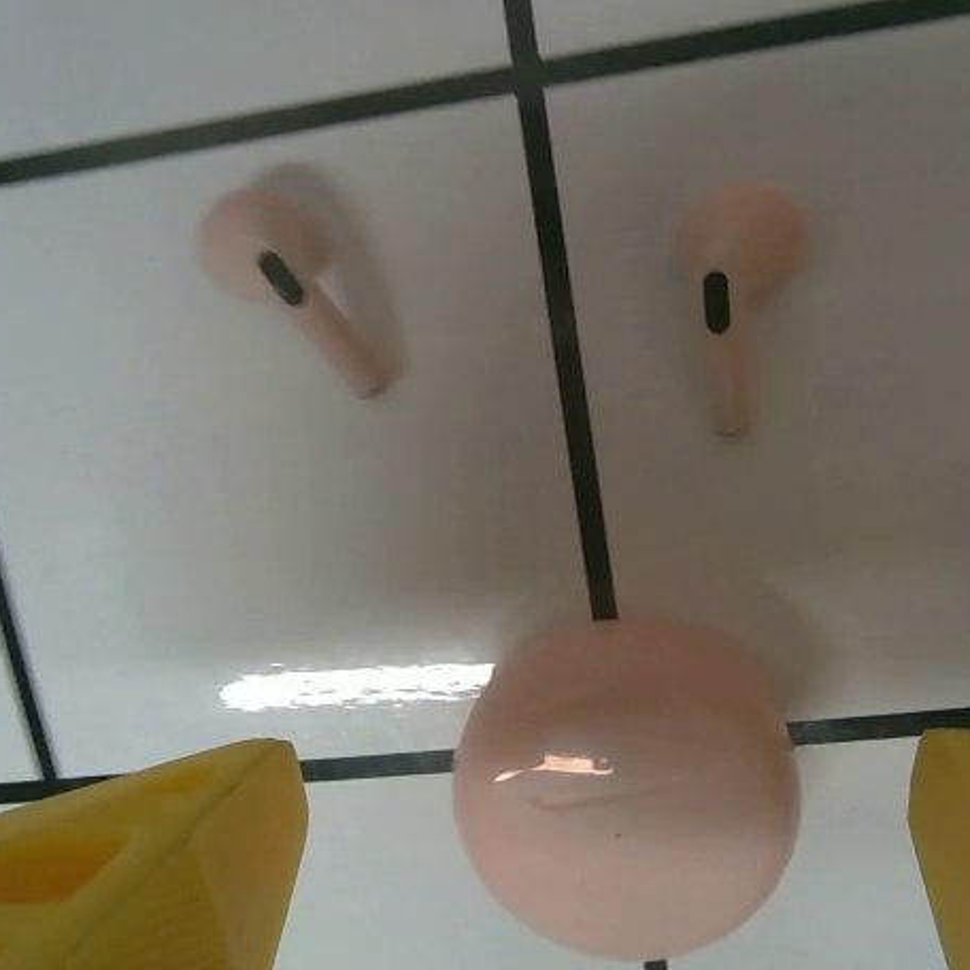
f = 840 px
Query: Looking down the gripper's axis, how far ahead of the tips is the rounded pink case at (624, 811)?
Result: 13 millimeters
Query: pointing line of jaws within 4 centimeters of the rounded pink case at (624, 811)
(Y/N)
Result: Y
